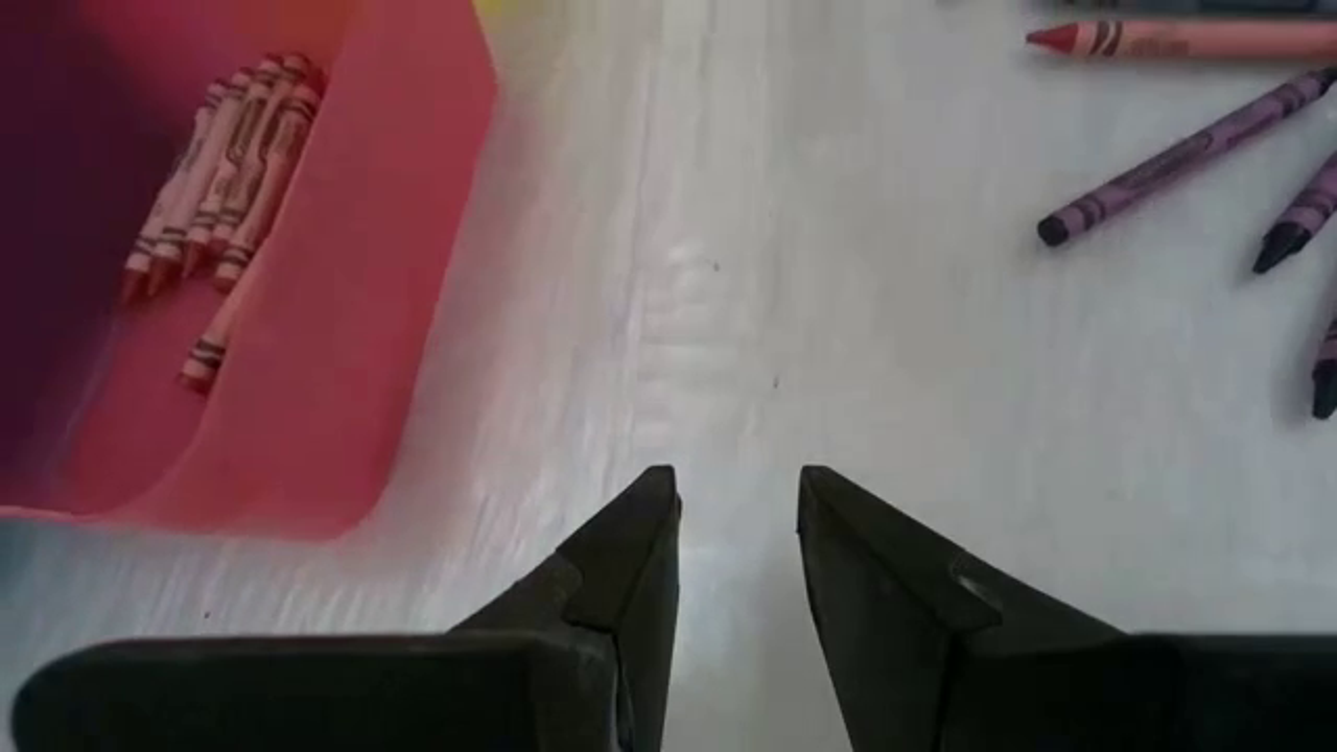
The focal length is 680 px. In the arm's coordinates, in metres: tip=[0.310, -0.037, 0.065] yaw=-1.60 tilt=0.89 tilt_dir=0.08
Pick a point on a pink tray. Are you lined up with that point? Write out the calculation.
Pink tray: at (262, 460)
Where the gripper would land if lowered straight down: (750, 589)
Offset right in the picture ≈ -0.095 m
Offset up in the picture ≈ 0.016 m
Picture right, in the arm's axes = (cos(yaw), sin(yaw)) = (cos(-1.60), sin(-1.60)) = (-0.029, -1.000)
Picture up, in the arm's axes = (-sin(yaw), cos(yaw)) = (1.000, -0.029)
Move = offset right × picture right + offset up × picture up = -0.095 × (-0.029, -1.000) + 0.016 × (1.000, -0.029) = (0.019, 0.095) m
Goal = tip + move = (0.310, -0.037) + (0.019, 0.095) = (0.329, 0.058) m
Distance to move = √(0.019² + 0.095²) = 0.097 m
Lined up (within 0.02 m)? 0.097 ≥ 0.02, so no
